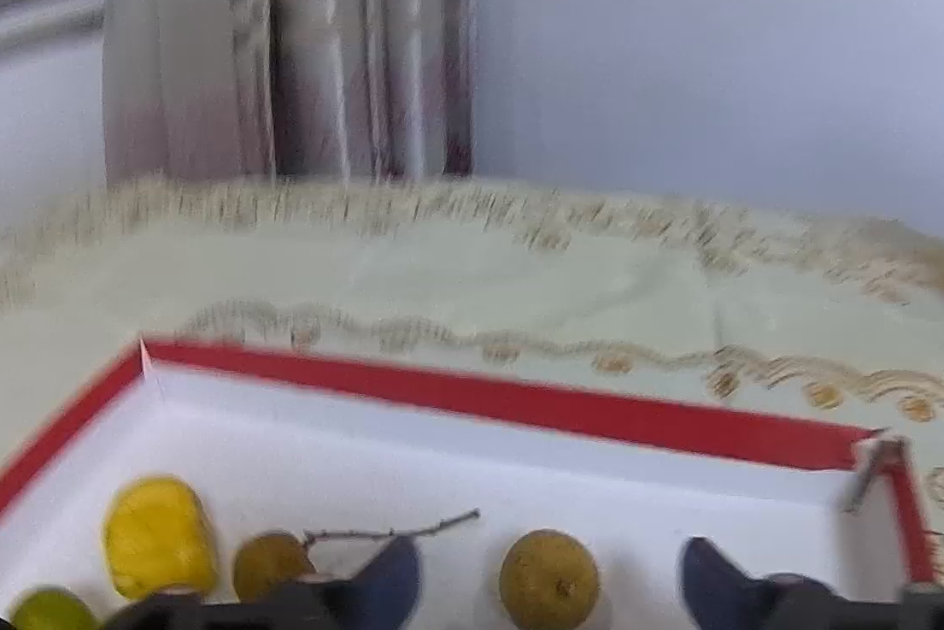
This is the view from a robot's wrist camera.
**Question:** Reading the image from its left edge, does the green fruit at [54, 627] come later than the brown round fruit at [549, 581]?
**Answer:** no

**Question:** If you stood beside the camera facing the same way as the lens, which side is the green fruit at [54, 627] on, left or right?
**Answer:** left

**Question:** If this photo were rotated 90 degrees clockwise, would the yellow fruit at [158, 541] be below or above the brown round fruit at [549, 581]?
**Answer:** above

